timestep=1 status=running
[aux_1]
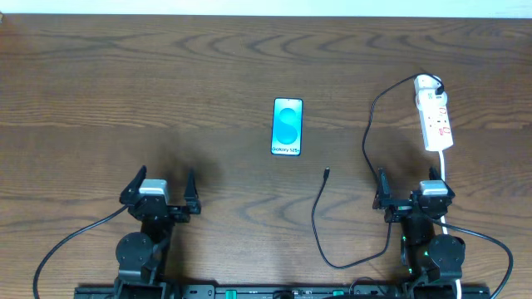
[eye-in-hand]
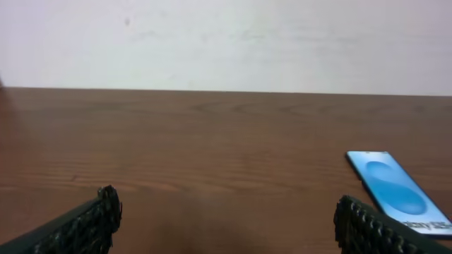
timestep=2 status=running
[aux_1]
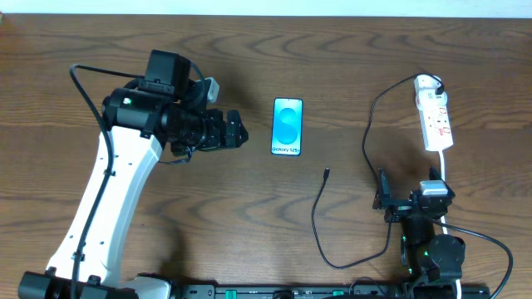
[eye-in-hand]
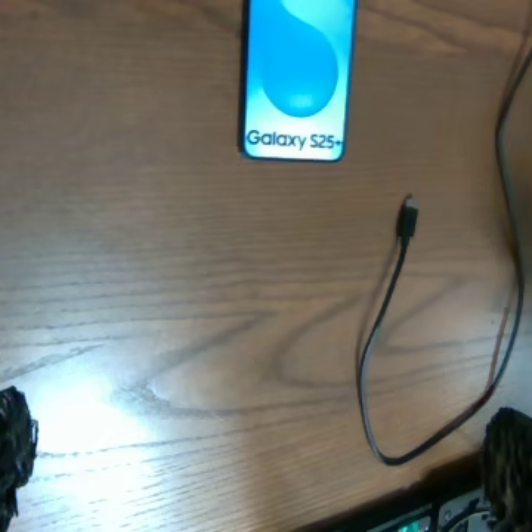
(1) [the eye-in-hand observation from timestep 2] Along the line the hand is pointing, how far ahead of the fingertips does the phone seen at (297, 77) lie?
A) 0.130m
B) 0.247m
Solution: B) 0.247m
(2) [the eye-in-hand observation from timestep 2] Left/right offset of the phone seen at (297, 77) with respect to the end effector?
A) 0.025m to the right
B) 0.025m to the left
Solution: A) 0.025m to the right
